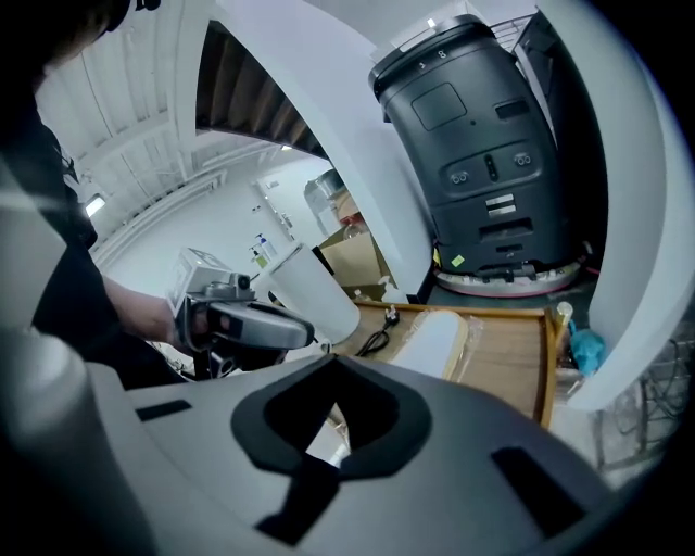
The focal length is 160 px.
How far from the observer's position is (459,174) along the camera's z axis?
0.435 metres

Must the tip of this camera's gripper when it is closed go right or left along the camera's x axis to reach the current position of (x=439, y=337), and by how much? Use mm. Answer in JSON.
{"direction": "right", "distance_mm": 173}

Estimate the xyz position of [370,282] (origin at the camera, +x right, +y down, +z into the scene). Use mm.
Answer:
(157, 24, 827)

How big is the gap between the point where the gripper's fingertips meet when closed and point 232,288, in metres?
0.158

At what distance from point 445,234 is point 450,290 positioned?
0.304 meters

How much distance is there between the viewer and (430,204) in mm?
608

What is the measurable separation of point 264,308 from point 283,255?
16.2 centimetres

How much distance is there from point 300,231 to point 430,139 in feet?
10.552

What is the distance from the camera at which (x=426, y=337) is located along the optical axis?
25.7 cm

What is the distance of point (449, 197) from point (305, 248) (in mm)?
559

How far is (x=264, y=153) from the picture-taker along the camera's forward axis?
8.617 ft

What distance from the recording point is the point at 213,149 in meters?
1.686

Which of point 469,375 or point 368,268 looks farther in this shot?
point 368,268

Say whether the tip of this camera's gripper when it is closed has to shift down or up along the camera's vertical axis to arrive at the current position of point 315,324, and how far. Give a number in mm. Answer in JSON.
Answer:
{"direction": "down", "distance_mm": 59}

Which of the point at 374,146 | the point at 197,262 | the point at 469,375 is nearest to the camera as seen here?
the point at 197,262

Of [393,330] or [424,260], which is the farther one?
[424,260]

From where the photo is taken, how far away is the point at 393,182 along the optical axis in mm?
700

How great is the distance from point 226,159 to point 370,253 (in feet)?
9.686

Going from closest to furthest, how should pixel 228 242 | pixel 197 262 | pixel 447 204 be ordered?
pixel 197 262
pixel 447 204
pixel 228 242

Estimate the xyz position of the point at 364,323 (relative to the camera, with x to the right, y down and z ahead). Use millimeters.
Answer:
(64, 119, 425)

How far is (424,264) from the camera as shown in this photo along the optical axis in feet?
2.773

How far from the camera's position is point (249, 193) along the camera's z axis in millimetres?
2804

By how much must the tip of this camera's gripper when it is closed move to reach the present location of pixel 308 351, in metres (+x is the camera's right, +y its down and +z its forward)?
(-0.061, 0.108, 0.235)

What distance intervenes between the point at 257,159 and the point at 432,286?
12.674 feet

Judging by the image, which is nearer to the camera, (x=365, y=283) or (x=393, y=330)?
(x=393, y=330)

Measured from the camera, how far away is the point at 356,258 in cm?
85.3

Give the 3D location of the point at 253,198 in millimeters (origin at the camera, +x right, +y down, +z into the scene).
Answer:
(-1715, -1593, 2859)
